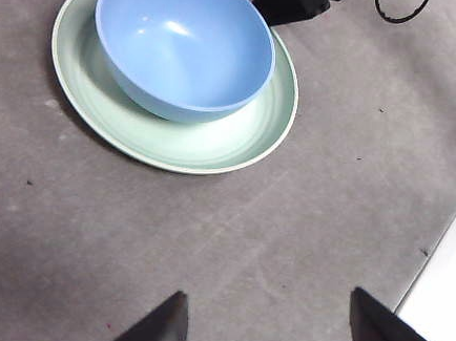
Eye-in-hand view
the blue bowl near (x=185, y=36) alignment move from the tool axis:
7.9 cm left, 4.9 cm up
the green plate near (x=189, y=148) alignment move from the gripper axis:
6.6 cm left, 3.2 cm down
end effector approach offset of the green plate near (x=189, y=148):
26.6 cm
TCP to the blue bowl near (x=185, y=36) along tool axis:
35.7 cm
